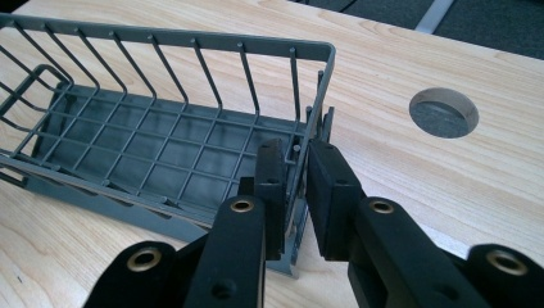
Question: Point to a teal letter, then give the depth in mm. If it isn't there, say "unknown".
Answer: unknown

Question: How much farther from the camera is the spot at pixel (182, 37) than the spot at pixel (320, 186)? (Unit: mm)
Answer: 68

Question: Let me know the depth of the spot at pixel (190, 99). (Unit: mm)
Answer: 265

